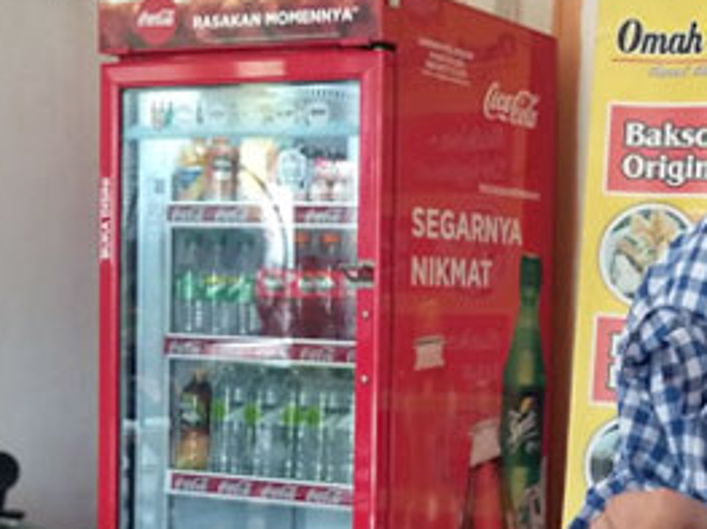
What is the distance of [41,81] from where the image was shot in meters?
3.54

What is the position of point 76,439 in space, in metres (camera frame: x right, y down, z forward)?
(-0.74, 0.48, 3.63)

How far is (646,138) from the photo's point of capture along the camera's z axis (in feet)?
10.6

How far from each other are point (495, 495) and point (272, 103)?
120 centimetres

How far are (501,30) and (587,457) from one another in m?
1.17

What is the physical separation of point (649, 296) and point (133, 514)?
2.26 m

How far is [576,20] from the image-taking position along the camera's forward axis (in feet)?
12.4

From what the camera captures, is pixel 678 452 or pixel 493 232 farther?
pixel 493 232

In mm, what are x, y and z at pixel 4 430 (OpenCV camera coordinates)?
(-869, 431, 3424)

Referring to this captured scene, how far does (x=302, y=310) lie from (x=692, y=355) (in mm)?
1997

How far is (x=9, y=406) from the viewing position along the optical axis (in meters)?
3.44

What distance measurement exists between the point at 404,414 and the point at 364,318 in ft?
0.84

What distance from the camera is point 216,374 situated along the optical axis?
347 centimetres

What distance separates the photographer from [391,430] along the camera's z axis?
9.84ft

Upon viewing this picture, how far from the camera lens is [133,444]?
132 inches

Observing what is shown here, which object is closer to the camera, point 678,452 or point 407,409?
point 678,452

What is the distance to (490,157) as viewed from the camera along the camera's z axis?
132 inches

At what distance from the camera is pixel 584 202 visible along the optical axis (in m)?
3.34

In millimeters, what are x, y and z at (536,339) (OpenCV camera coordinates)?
(528, 217, 3620)

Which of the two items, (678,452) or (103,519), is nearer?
(678,452)

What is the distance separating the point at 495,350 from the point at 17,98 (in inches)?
54.6
